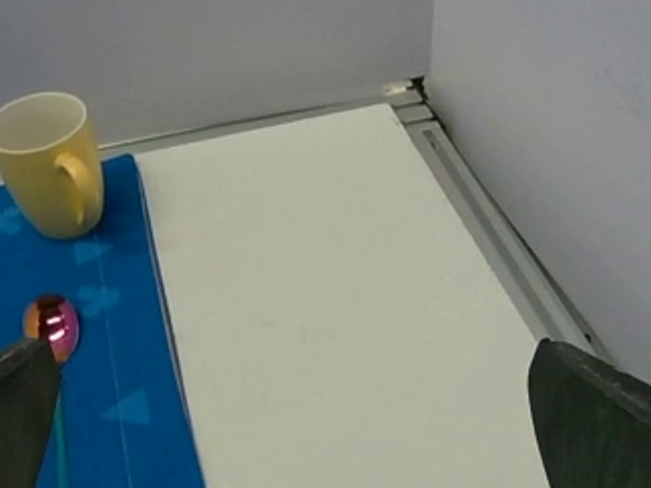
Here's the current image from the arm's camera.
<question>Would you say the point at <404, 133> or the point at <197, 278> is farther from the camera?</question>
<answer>point at <404, 133></answer>
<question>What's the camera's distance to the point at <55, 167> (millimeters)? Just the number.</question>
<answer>585</answer>
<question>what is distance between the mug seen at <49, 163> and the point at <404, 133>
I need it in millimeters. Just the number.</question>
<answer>325</answer>
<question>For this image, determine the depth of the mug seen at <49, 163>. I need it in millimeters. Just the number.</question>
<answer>582</answer>
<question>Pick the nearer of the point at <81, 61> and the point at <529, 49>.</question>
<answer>point at <529, 49></answer>
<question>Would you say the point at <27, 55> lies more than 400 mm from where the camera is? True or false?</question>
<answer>True</answer>
